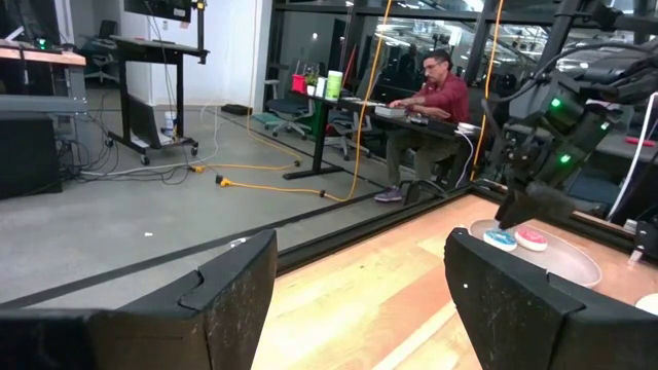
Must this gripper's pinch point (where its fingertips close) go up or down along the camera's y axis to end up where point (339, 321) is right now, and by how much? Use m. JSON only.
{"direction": "down", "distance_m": 0.114}

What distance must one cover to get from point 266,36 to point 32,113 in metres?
2.750

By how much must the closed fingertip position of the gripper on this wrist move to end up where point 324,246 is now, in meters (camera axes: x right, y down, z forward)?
(-0.020, 0.057, 0.334)

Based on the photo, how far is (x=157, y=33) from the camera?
10.197 ft

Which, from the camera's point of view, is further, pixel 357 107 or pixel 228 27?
pixel 228 27

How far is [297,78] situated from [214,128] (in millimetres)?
1635

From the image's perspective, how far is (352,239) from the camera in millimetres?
475

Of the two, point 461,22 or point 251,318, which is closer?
point 251,318

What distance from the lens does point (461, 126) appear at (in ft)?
6.660

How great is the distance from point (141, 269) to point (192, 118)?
2.726m

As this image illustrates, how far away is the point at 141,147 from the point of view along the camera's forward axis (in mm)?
2576

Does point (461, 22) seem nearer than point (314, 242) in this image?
No

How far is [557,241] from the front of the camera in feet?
1.879

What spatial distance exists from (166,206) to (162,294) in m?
2.255

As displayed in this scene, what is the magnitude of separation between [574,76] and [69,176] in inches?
108.48

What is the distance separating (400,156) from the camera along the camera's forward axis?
96.83 inches

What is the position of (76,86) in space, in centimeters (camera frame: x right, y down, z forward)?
(-168.3, -67.4, 216.9)

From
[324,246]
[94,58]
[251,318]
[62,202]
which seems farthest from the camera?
[94,58]

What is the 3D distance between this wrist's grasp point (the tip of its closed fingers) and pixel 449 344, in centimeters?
27.6

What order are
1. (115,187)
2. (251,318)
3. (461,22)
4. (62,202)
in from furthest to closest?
(461,22) > (115,187) > (62,202) > (251,318)

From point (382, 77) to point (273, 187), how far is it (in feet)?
6.095

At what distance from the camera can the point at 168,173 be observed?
256.1cm

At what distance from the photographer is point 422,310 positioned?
36.8 cm

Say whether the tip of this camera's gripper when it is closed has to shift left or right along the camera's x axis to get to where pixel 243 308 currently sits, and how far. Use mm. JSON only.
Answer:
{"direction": "left", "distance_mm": 30}

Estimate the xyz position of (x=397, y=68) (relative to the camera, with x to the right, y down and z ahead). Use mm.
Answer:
(699, -1290, 3548)

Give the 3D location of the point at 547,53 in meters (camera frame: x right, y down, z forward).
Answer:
(0.647, -0.406, 0.989)

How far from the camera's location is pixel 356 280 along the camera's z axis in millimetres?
400
